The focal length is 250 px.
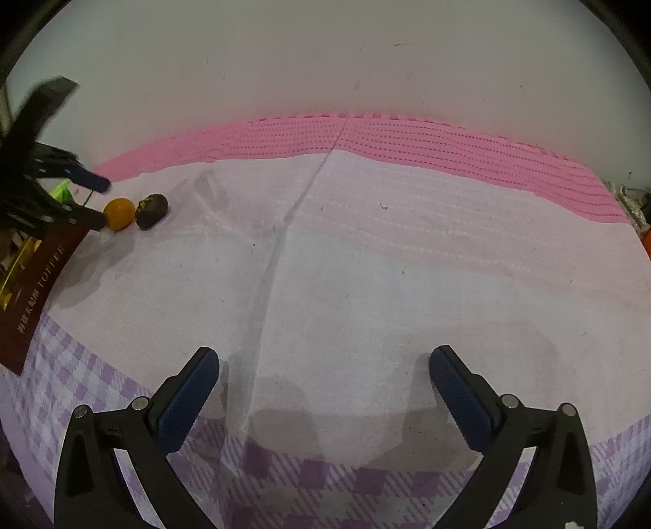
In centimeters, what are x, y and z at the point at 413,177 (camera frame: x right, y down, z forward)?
(8.3, -9.2, 20.8)

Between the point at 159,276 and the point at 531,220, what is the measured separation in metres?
0.317

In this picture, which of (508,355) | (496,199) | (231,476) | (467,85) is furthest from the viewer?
(467,85)

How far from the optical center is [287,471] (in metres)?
0.083

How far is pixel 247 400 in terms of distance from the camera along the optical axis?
103mm

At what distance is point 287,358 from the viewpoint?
113mm

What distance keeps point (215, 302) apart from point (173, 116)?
1.472 ft

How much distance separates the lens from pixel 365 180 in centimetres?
20.3

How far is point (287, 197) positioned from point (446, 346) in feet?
0.518

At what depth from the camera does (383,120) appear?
0.298m

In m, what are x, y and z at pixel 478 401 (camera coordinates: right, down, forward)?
(0.050, 0.041, 0.063)

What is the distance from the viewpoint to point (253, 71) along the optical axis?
28.4 cm

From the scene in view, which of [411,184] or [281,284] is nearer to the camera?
[281,284]

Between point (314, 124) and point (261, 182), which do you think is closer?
point (261, 182)

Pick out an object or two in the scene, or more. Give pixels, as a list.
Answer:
- dark red box [38,280]

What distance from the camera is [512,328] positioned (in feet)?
0.376

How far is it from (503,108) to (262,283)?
41.6 centimetres

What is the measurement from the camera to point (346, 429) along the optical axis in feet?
0.311
